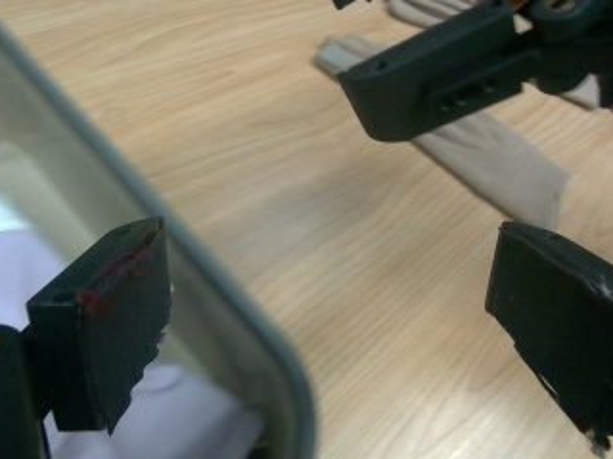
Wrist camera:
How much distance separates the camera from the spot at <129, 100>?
0.294 m
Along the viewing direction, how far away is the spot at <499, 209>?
0.321 m
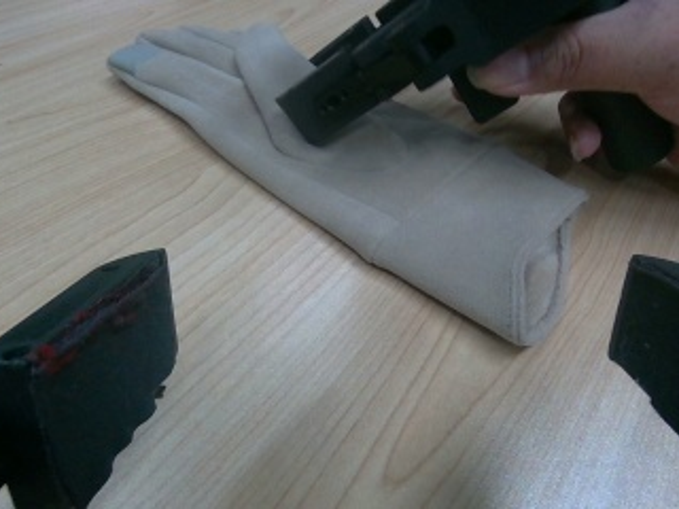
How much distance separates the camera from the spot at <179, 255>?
0.165 m
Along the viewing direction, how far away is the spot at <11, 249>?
0.164 m
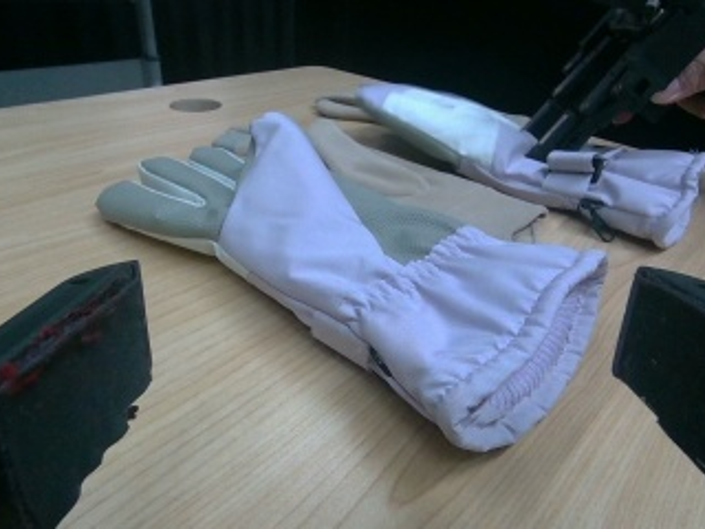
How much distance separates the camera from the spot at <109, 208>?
0.244 m
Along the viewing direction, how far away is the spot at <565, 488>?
0.147 m
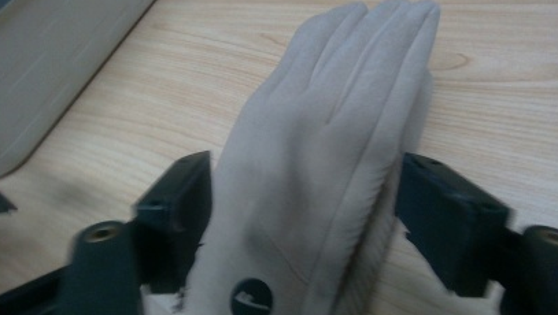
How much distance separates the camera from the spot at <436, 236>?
0.077 m
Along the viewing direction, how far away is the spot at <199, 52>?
0.236 m
